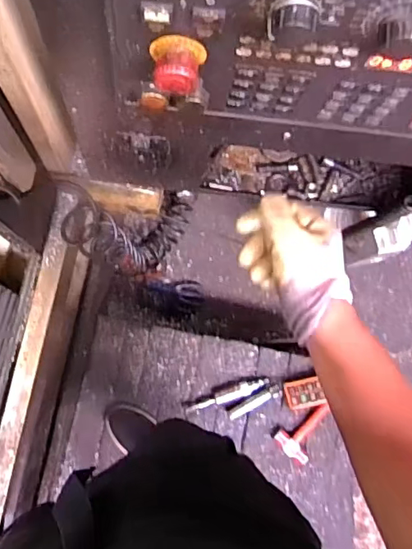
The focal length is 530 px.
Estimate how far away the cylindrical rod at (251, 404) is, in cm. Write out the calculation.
Opposite edges: (228, 417), (280, 386)
Real size ≈ 16.4 cm
Size in the image = √((280 − 228)² + (417 − 386)²) = 61 px
Distance from the camera = focal length × real size ÷ size in the image = 530 × 16.4 ÷ 61 = 142.5 cm
